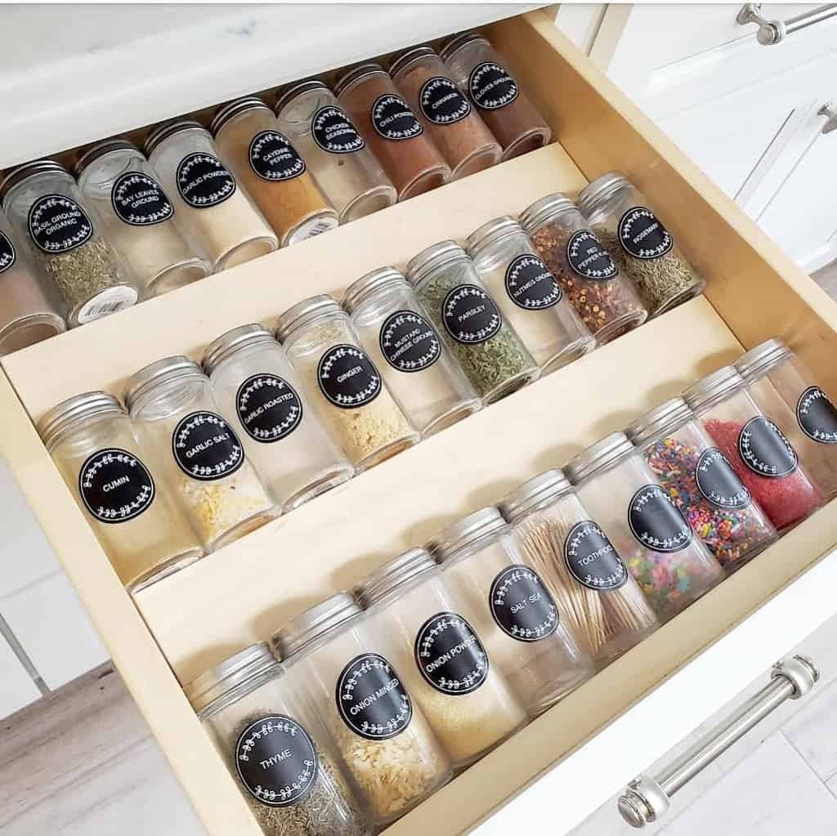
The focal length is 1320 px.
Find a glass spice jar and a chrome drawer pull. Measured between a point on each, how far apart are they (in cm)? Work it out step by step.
Glass spice jar: at (364, 706), depth ≈ 61.2 cm
Chrome drawer pull: at (715, 743), depth ≈ 72.3 cm
Gap across the image ≈ 19.2 cm
Depth gap = 72.3 - 61.2 = 11.1 cm
Distance = sqrt(gap across the image^2 + depth gap^2) = sqrt(19.2^2 + 11.1^2) = 22.2 cm
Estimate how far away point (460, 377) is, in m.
0.705
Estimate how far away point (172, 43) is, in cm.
61.7
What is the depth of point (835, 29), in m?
0.954
